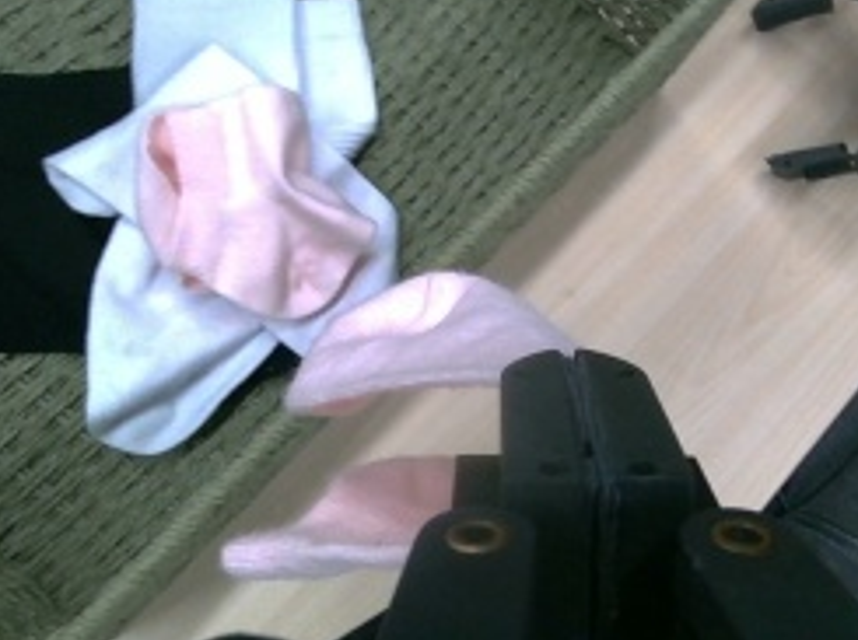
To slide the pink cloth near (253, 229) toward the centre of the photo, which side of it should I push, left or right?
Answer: left
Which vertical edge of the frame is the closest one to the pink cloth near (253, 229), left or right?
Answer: left
